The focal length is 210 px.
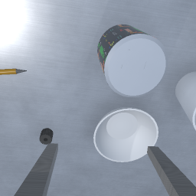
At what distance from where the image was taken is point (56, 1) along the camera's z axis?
312 mm

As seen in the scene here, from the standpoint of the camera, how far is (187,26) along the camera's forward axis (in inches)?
13.48

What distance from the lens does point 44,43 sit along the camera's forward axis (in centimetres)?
33.2

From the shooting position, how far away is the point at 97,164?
0.440 metres

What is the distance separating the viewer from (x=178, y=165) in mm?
460
